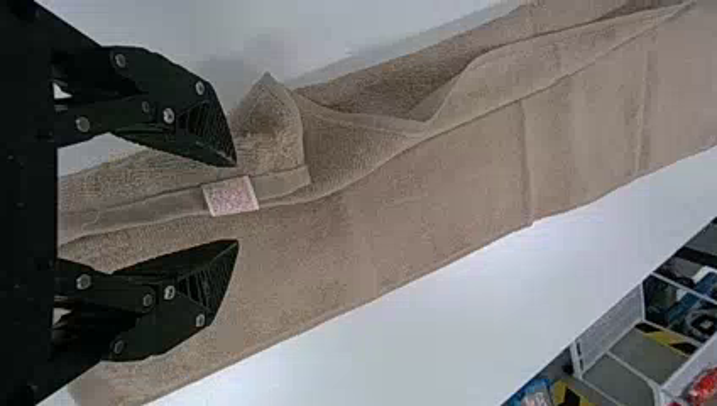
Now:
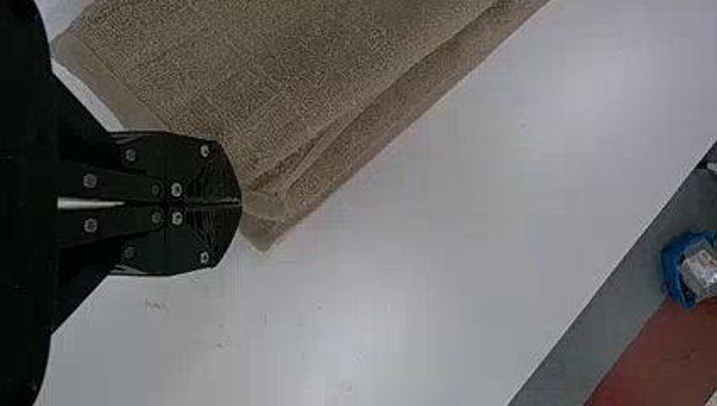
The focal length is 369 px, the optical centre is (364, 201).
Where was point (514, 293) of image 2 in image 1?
out of view
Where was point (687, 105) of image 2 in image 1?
[472, 387]
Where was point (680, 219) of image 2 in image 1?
hidden
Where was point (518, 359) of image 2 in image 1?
out of view
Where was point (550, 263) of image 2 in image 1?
out of view
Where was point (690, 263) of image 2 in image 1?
[527, 401]
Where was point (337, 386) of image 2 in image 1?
out of view
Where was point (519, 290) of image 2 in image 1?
out of view
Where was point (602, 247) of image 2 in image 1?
out of view
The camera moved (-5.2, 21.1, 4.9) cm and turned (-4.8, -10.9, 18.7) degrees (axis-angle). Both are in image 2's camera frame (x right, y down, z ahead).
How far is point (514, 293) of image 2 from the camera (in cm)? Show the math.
Same point in image 1: out of view, so can't triangulate
Depth ~ 33.2 cm
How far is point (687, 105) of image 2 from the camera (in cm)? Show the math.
Same point in image 1: (472, 387)
Lens distortion: small
Without the rotation = (472, 387) rotated by (4.8, 10.9, -18.7) degrees = (601, 307)
Parallax in y = 307 - 105 = 202 px
Pixels from centre = 307 - 201 = 106 px
Depth = (focal length * move down - pixels from centre * move ahead) / parallax = (369 * 21.1 - 106 * 4.9) / 202 = (7785.9 - 519.4) / 202 = 7266.5 / 202 = 36.0 cm
